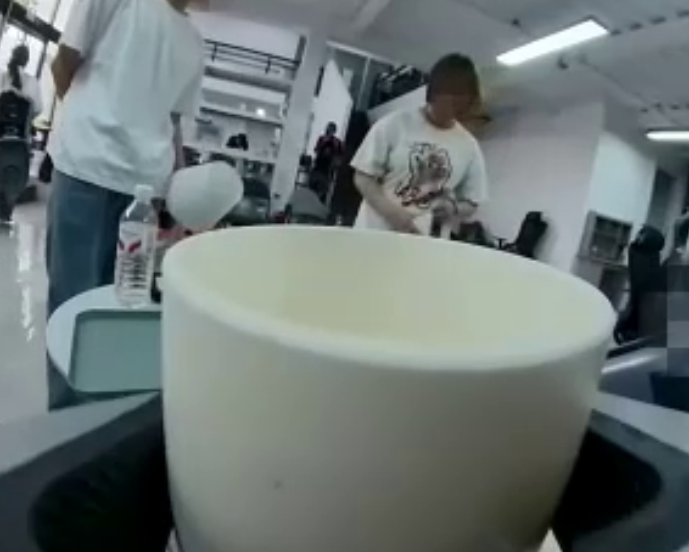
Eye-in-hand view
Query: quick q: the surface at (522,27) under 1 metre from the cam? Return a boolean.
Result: False
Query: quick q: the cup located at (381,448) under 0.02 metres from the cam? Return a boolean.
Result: False
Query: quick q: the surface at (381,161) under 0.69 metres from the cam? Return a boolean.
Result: False
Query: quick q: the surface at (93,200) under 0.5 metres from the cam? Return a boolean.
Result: False
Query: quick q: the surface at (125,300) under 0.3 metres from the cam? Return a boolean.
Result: False
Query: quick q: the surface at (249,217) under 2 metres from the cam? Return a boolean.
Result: False
